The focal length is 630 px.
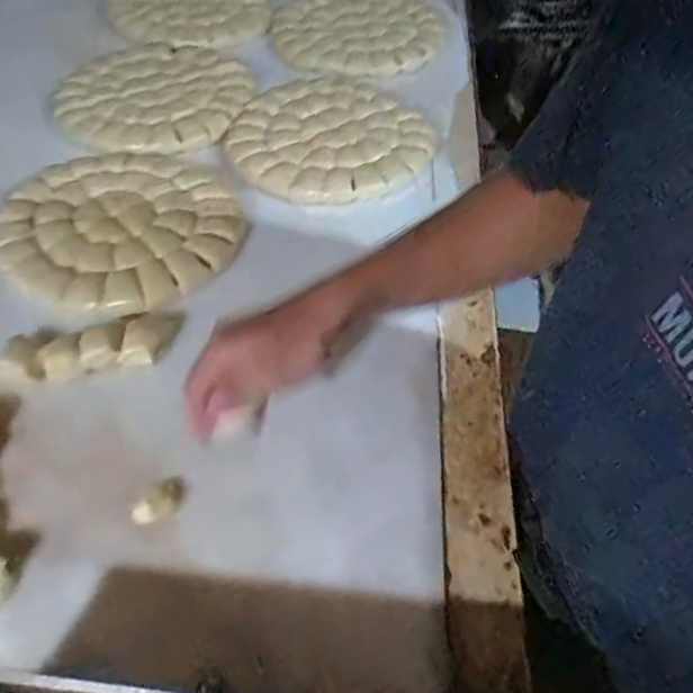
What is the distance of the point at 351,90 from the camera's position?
982 millimetres

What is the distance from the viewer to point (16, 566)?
530 millimetres

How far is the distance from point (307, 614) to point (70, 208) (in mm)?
560

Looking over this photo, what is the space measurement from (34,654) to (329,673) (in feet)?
0.786

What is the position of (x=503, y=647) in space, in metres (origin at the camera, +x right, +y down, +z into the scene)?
(0.124, 0.237, 0.499)

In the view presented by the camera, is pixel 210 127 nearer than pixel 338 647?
No

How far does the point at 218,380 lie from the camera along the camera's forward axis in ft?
1.537

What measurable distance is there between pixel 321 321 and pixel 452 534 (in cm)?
22.8

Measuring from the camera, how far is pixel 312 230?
2.650 feet

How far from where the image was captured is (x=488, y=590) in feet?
1.713

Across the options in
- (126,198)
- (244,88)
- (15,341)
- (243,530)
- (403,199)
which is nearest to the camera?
(243,530)

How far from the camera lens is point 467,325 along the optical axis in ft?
2.239

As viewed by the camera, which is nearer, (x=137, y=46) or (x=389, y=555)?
(x=389, y=555)

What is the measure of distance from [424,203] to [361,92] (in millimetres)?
234

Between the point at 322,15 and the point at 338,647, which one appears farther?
the point at 322,15

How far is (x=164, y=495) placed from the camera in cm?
55.0

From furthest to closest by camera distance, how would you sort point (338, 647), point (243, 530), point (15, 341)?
point (15, 341)
point (243, 530)
point (338, 647)

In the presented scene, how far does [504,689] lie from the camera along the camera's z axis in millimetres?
483

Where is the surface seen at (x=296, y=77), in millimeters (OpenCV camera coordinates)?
(-79, -426, 1002)

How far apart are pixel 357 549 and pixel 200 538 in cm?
14.2

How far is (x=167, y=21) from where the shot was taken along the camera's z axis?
3.778 ft

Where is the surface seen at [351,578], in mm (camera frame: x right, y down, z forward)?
(5, 210, 574)

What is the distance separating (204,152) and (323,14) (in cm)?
43.4
